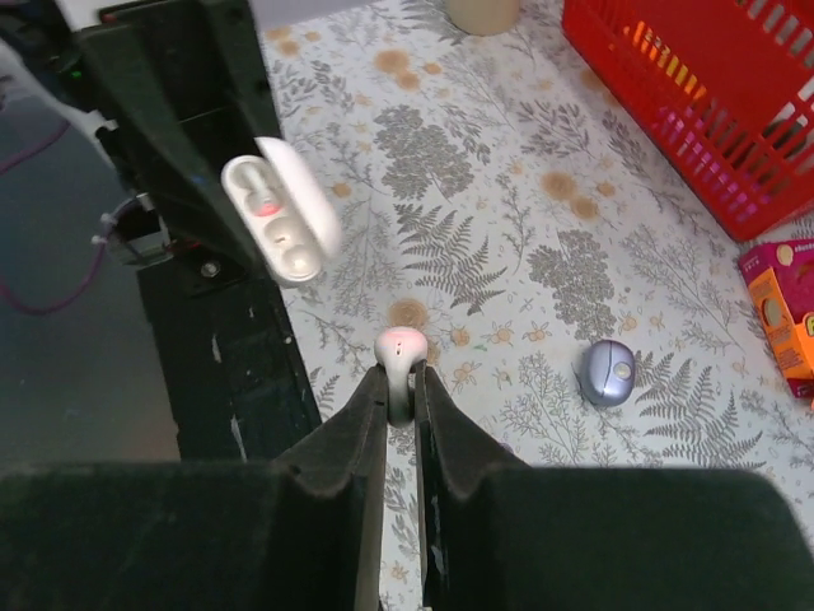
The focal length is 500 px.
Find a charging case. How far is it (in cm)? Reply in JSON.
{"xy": [277, 197], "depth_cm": 23.0}
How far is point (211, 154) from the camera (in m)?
0.268
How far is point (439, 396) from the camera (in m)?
0.115
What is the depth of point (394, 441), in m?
0.465
